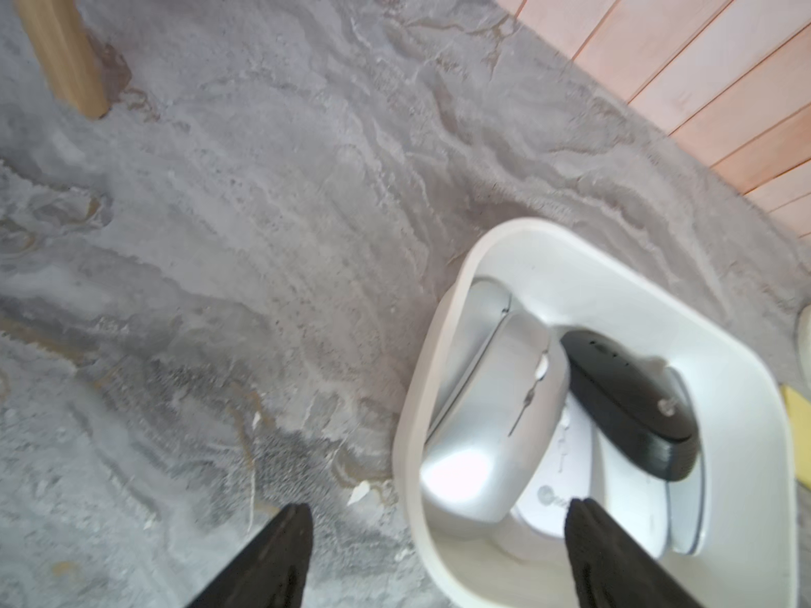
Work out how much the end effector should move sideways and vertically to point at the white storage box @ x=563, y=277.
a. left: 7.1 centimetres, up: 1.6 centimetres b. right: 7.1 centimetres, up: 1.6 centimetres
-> b.
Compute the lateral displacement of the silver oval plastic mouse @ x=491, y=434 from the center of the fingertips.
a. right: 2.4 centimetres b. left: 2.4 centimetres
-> a.
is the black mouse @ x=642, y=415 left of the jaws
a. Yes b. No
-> b.
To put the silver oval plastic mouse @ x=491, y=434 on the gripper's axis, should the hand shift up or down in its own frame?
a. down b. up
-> a.
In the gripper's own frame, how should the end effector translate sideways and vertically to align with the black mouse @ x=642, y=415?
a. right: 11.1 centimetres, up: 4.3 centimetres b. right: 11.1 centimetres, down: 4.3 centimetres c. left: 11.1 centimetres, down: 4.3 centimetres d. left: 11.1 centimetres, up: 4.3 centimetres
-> b.
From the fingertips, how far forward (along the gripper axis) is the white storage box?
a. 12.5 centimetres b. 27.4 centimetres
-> a.
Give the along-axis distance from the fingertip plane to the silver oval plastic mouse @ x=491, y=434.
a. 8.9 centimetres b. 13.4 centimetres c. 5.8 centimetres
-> c.
